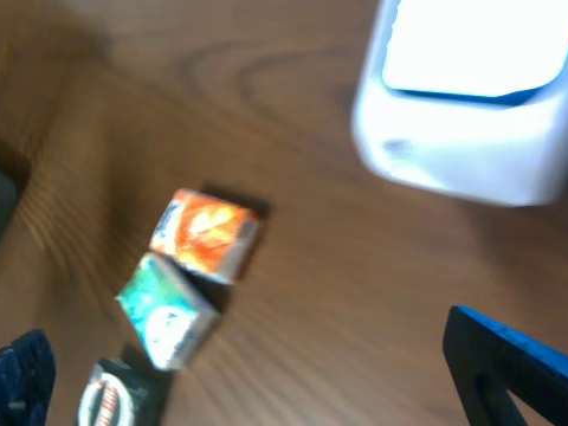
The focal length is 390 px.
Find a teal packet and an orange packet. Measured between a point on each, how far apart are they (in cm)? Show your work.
Teal packet: pixel (173, 317), depth ≈ 26.6 cm
Orange packet: pixel (207, 228), depth ≈ 27.8 cm
Difference across the image ≈ 6.5 cm
Depth difference = 27.8 - 26.6 = 1.2 cm
Total distance = √(difference across the image² + depth difference²) = √(6.5² + 1.2²) = 6.6 cm
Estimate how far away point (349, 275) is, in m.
0.239
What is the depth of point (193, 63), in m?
0.393
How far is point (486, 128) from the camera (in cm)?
16.7
